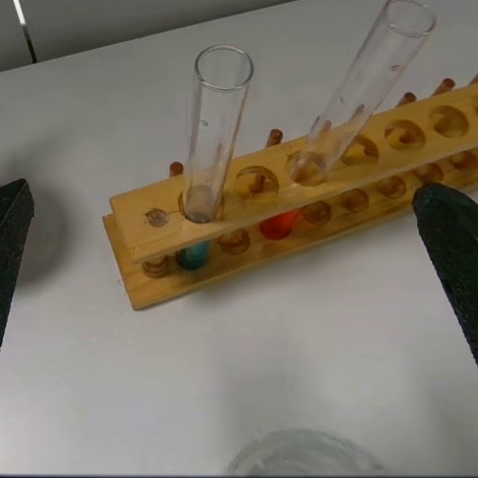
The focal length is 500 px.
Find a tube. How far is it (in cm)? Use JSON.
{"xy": [404, 24], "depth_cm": 16.5}
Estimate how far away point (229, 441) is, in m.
0.27
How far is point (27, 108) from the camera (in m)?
0.38
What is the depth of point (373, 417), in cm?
28.2
